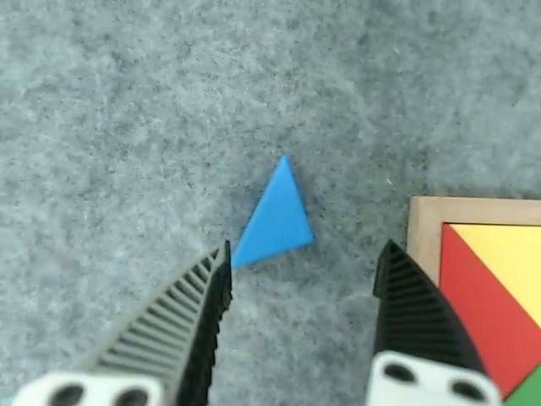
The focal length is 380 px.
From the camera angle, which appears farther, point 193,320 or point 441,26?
point 441,26

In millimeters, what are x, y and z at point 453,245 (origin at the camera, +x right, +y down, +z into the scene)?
(70, 15, 146)

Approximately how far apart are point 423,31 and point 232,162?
92 mm

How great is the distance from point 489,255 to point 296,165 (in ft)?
0.27

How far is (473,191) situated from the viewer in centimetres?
15.5

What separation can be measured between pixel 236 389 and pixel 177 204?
78 mm

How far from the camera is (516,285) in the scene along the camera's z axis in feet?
0.48

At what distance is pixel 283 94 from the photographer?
0.15 metres

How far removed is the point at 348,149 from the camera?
0.15m

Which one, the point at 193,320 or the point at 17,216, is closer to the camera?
the point at 193,320

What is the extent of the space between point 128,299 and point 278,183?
74 mm

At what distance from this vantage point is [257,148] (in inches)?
5.91

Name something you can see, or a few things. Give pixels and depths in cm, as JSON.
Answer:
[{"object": "small light-blue triangle", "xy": [275, 216], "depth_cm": 14.3}]

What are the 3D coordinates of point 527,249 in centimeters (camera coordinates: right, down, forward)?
(9.9, 1.7, 14.6)

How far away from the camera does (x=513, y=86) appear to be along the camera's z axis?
154mm

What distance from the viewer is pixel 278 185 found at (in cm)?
14.3

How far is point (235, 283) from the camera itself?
5.99 inches
